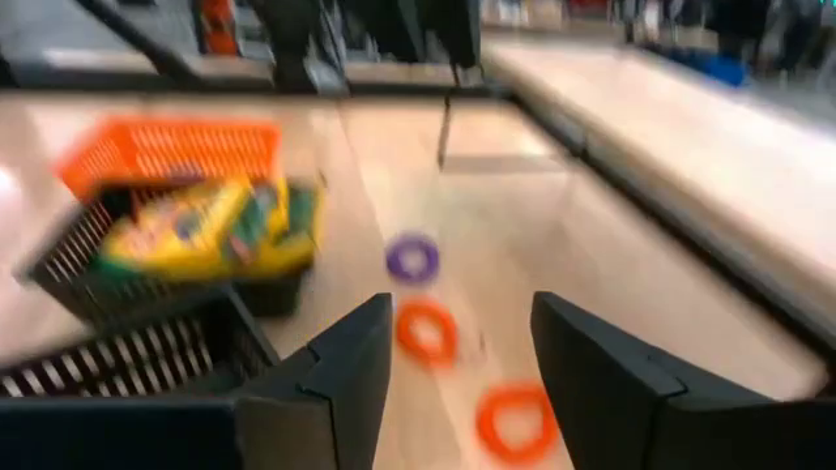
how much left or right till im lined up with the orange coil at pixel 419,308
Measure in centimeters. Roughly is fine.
left by 1 cm
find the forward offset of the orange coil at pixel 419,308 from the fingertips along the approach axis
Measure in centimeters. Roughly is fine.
around 18 cm
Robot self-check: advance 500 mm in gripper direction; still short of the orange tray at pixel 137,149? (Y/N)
N
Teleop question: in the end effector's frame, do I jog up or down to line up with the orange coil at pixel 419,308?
down
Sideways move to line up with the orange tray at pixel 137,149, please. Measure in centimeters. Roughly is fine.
left by 28 cm
